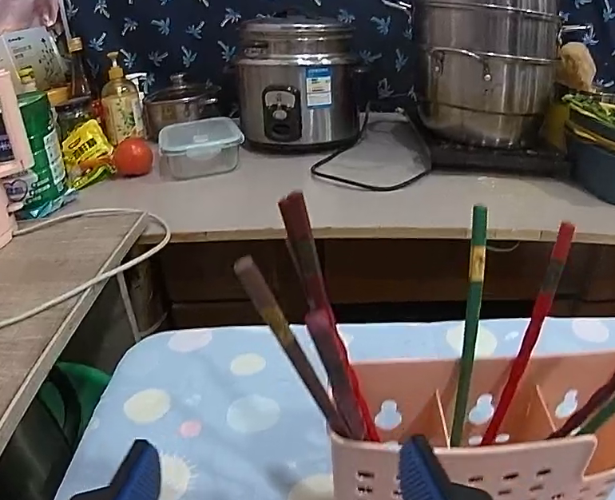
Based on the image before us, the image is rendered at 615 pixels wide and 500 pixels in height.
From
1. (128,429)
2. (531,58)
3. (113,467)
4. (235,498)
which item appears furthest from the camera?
(531,58)

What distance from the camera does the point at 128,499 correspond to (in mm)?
84

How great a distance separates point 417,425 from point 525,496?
3.19 inches

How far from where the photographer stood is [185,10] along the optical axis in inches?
42.21

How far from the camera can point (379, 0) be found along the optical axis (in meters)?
1.036

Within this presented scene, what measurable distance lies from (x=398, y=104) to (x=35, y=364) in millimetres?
1056

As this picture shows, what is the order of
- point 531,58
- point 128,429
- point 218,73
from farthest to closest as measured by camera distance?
point 218,73, point 531,58, point 128,429

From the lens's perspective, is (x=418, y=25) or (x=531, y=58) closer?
(x=531, y=58)

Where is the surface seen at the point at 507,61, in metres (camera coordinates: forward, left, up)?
(0.739, -0.336, 0.324)

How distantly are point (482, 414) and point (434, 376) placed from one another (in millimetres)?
54

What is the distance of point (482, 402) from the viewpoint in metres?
0.289

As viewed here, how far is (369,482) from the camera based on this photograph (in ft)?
0.746

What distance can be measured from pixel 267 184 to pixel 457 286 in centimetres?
36.3

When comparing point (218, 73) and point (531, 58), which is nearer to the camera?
point (531, 58)

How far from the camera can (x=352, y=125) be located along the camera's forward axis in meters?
0.965

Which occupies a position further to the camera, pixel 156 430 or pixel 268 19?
pixel 268 19

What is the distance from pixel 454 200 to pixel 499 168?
0.569ft

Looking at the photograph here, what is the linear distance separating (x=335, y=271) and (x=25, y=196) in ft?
1.770

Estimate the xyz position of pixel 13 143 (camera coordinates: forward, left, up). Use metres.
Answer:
(0.592, 0.407, 0.163)

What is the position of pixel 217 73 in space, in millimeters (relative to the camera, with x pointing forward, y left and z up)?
(1165, 217, 446)

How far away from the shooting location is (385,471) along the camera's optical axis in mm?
219

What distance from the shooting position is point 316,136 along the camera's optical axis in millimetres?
915

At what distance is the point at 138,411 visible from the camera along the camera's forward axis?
426 mm
